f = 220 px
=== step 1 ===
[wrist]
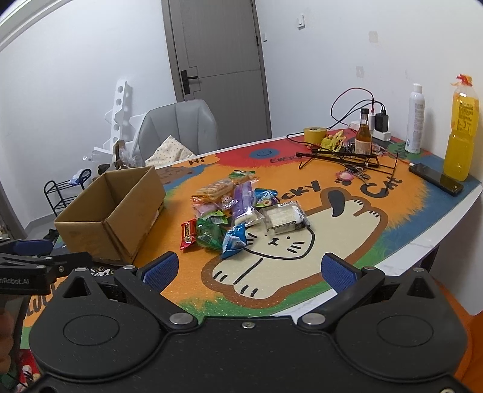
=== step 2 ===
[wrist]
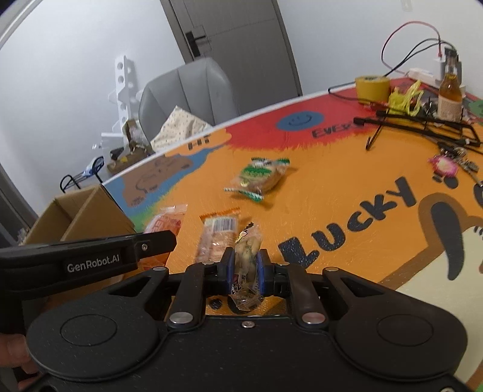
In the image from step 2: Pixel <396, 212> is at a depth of 0.7 feet.
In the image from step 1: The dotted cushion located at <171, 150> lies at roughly 4.0 feet from the camera.
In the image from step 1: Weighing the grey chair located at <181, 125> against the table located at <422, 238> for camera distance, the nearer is the table.
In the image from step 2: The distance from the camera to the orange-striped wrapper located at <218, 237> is 0.7 feet.
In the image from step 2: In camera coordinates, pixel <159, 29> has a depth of 4.3 feet.
